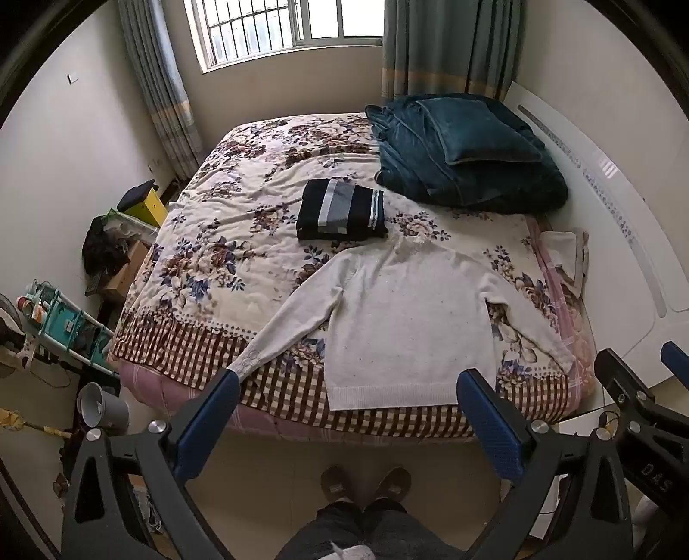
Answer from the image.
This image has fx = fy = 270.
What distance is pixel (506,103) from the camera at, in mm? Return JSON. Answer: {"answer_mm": 1288}
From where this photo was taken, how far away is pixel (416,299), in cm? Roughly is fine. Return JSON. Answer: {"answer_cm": 80}
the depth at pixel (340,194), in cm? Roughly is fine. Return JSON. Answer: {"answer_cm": 94}
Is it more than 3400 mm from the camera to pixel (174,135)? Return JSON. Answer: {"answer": false}
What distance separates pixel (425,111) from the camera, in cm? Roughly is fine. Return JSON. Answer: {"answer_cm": 109}
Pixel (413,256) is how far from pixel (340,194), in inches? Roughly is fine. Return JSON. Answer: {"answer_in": 14}
